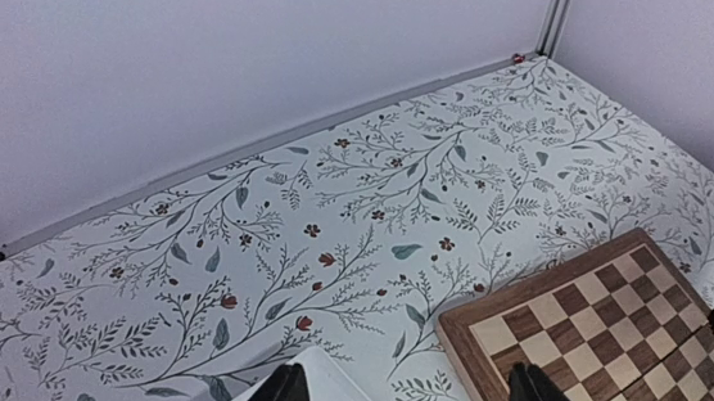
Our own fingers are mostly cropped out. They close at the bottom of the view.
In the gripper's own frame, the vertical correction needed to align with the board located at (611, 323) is 21.4 centimetres down.
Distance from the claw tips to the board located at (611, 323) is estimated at 35.9 centimetres.
